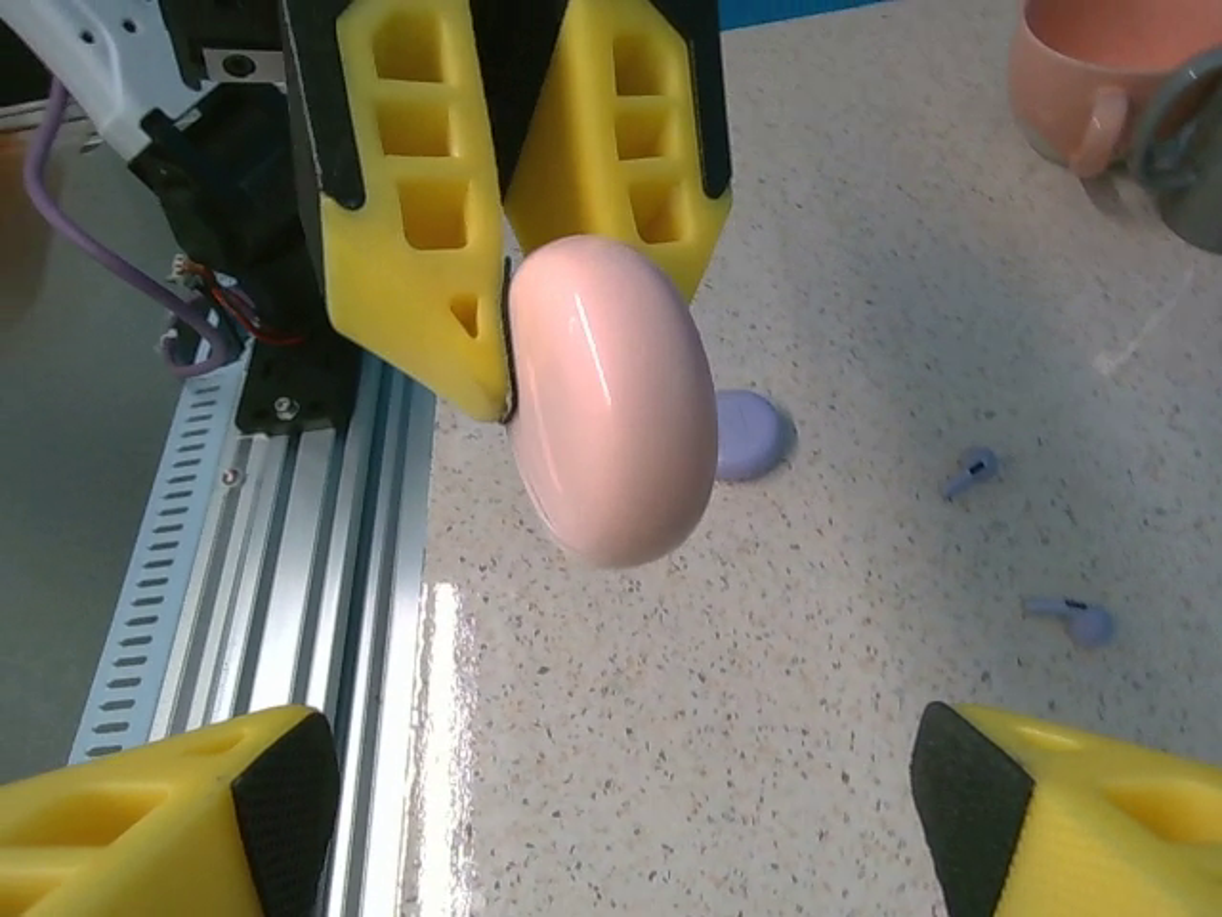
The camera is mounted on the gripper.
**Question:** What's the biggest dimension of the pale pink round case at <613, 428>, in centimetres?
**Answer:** Approx. 4.4 cm.

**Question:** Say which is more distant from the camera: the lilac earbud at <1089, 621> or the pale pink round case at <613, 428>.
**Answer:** The lilac earbud.

